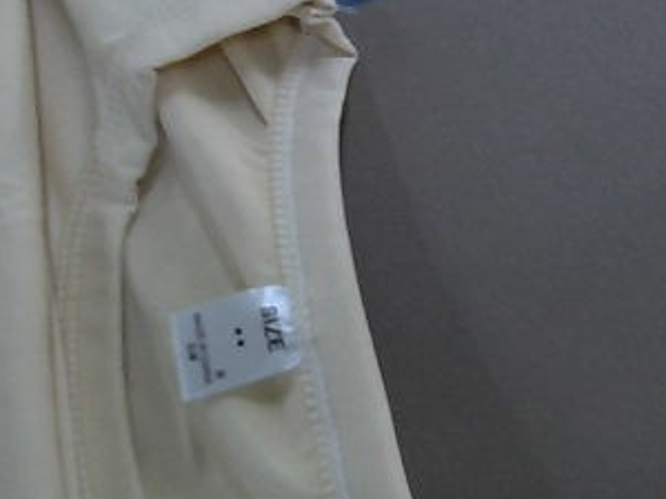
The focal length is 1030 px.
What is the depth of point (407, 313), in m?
0.226
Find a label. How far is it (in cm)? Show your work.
Location: (238, 340)
Edges: (176, 358), (296, 326)
Size in pixels = sqrt((296 - 176)^2 + (358 - 326)^2) = 124 px
Physical size: about 2.9 cm
Depth = focal length * physical size / size in pixels = 1030 * 2.9 / 124 = 24.1 cm
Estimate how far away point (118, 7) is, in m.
0.258
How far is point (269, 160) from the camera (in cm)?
24.2
